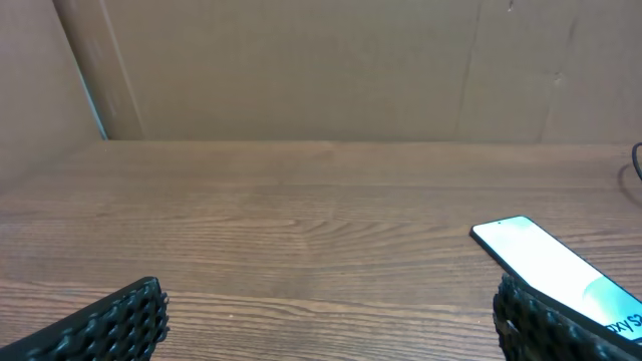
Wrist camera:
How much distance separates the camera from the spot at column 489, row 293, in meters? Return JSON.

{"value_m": 0.300}

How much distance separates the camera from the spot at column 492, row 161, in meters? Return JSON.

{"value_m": 0.523}

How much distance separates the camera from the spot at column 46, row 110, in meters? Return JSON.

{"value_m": 0.601}

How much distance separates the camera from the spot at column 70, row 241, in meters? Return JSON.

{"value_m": 0.394}

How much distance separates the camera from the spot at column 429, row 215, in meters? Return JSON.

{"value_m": 0.407}

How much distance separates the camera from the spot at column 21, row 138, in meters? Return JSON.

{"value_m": 0.555}

